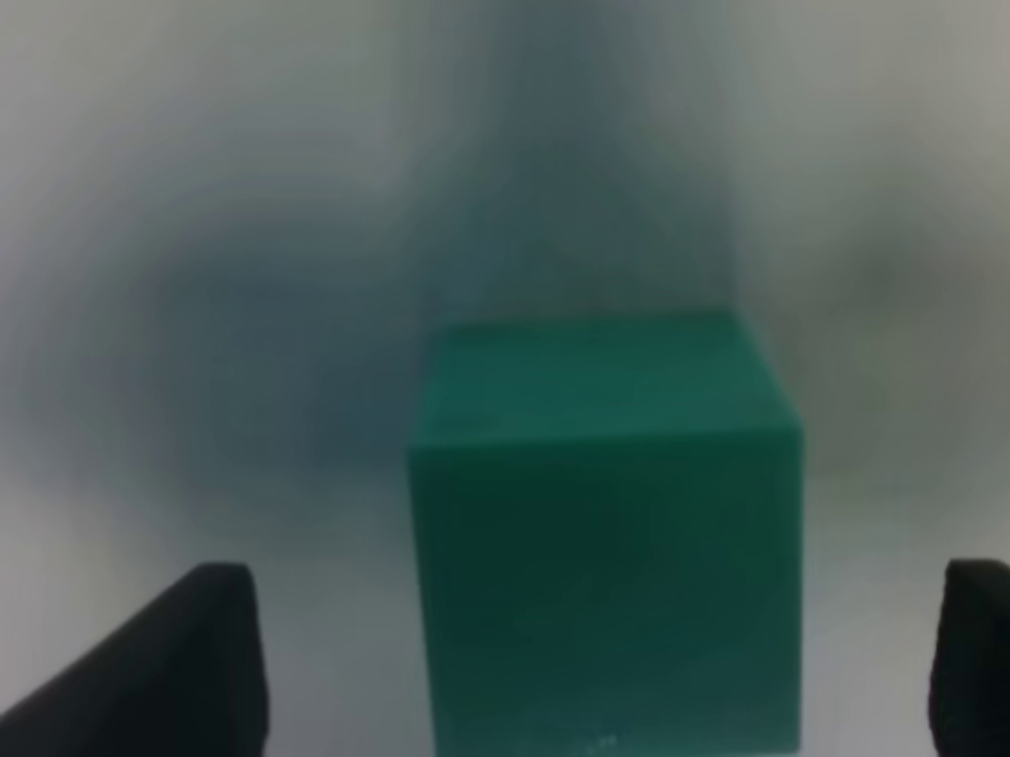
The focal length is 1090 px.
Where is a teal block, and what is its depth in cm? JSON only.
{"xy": [607, 461], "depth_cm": 11.1}
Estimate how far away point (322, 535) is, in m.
0.152
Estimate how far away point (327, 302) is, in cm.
14.3
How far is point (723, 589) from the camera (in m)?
0.115
